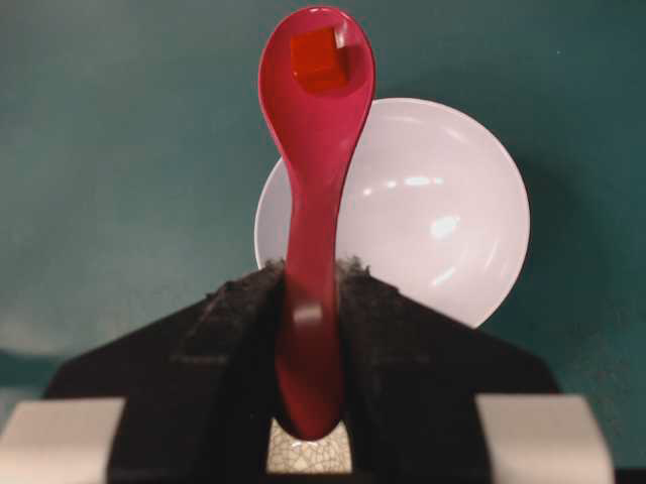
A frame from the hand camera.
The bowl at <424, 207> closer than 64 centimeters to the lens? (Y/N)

Y.

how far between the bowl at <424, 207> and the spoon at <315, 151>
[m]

0.257 meters.

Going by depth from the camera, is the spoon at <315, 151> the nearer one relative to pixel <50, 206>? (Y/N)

Y.

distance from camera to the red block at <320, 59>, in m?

0.171 meters.

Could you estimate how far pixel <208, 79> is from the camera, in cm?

51.2 centimeters.

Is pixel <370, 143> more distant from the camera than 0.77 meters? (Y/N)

N.

